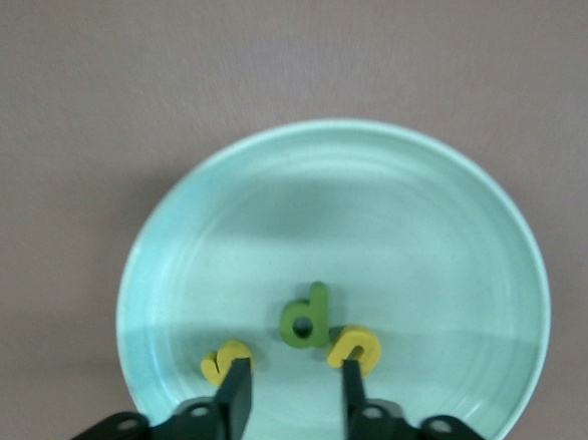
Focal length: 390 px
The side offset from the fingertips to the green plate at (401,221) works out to 49 mm to the right.
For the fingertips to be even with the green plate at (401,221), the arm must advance 31 mm.
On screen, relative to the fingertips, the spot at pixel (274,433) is lower.
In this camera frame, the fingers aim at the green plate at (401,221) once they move up.
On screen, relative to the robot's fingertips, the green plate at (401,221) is higher.
